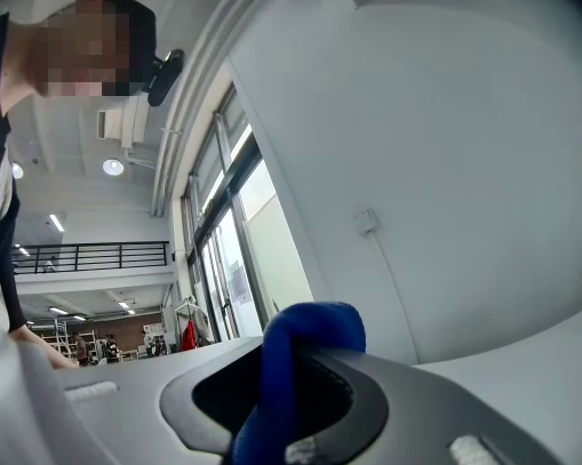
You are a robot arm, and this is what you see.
Range to the spot at (208, 257)?
~262.6 cm
How much more distant than the spot at (361, 189) is the spot at (199, 240)?
~213.7 cm
The spot at (282, 109) — depth?
~99.5 cm
Looking at this photo, what's the depth of the spot at (383, 309)?
~57.0 cm
